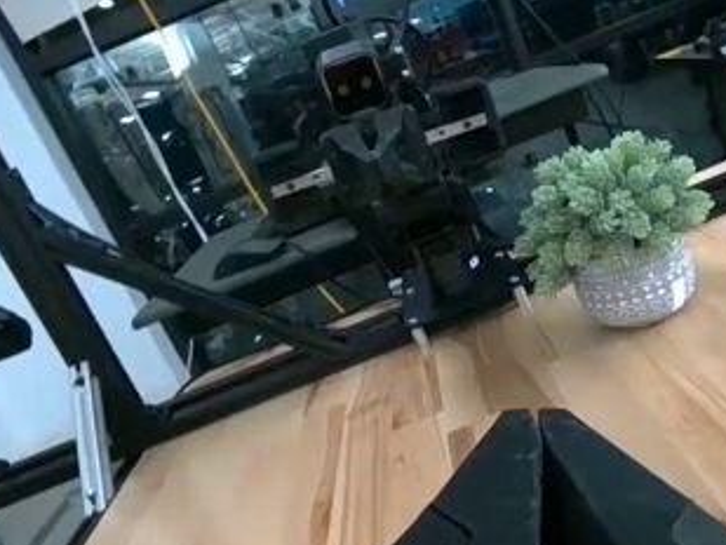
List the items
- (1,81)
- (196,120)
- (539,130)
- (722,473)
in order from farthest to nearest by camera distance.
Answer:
1. (196,120)
2. (1,81)
3. (539,130)
4. (722,473)

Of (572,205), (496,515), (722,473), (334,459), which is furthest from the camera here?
(334,459)

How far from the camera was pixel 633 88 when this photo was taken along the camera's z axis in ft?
12.131

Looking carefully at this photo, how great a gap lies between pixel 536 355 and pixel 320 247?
575 mm

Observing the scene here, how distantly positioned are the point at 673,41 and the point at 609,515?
13.089 ft

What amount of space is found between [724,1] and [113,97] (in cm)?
288.1

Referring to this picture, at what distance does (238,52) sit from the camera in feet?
11.706

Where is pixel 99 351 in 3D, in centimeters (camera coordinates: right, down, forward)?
(-24.8, 7.7, 77.3)

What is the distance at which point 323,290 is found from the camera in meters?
1.163

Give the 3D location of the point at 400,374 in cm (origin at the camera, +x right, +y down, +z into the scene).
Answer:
(3.6, 9.3, 69.5)

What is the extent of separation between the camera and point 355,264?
1.143m

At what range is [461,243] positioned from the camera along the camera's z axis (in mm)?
754

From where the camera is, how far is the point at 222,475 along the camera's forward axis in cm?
65.5

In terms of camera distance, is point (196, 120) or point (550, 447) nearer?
point (550, 447)

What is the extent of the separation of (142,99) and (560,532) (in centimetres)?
380.5

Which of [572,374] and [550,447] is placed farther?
[572,374]

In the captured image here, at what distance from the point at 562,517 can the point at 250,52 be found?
365.5cm

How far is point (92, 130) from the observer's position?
3.713 meters

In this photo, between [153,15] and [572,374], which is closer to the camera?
[572,374]

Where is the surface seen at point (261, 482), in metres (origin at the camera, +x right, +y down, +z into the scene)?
(-0.076, 0.164, 0.605)

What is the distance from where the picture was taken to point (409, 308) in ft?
2.565

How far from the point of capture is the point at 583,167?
1.759 feet

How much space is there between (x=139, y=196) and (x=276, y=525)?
3416 mm
